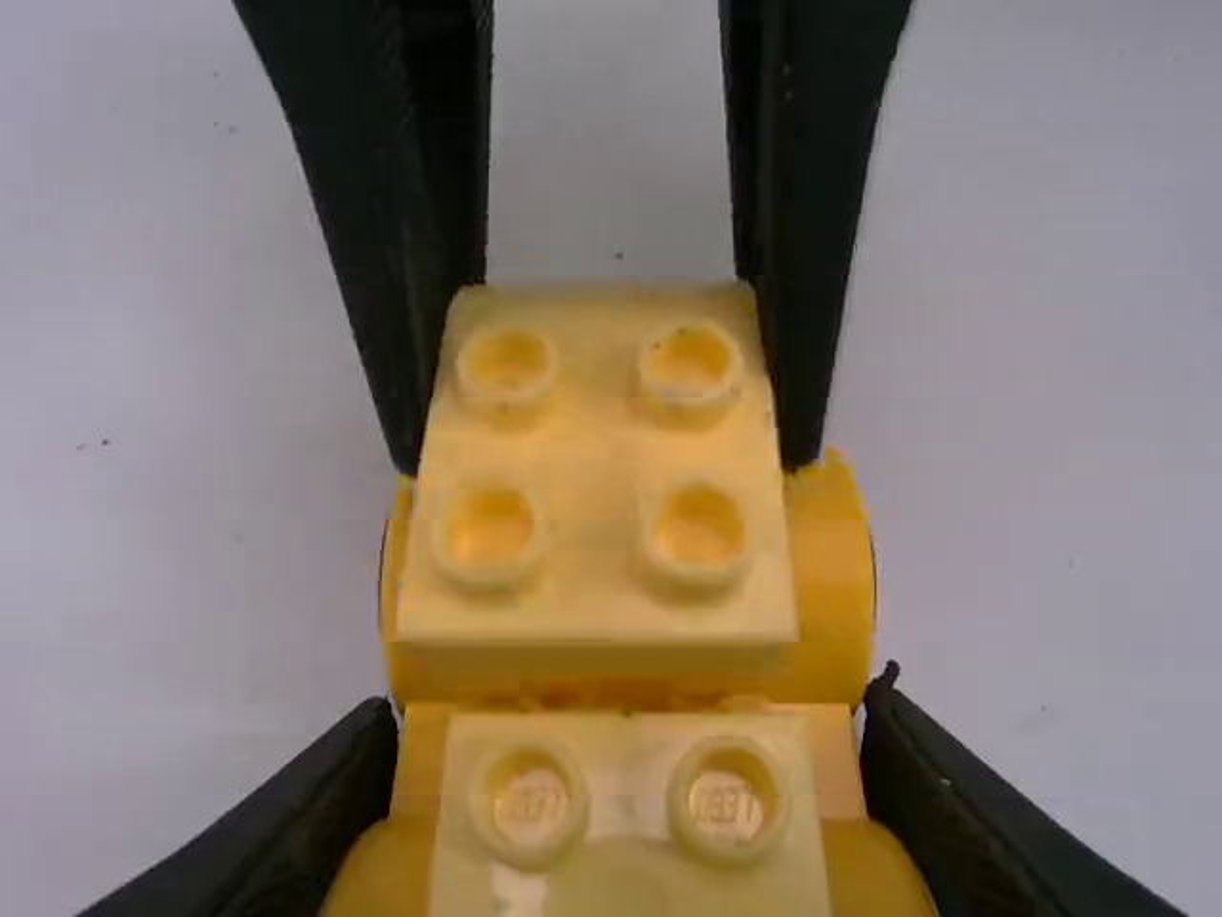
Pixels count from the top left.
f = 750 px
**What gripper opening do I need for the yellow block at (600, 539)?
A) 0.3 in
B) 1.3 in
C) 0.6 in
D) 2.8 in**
B

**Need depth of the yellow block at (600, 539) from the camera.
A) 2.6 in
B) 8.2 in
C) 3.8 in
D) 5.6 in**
A

